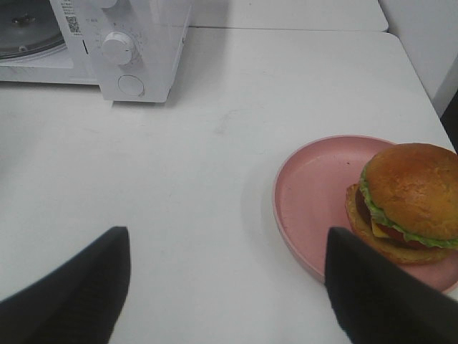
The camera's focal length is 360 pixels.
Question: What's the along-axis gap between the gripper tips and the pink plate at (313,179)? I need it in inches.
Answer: Approximately 11.5in

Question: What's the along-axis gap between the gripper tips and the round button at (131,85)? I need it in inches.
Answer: Approximately 16.0in

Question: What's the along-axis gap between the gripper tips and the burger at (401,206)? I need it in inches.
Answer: Approximately 7.0in

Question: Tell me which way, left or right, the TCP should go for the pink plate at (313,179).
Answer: Right

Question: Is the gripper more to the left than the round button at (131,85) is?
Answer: No

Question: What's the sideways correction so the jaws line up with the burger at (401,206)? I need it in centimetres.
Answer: Right 15.7cm

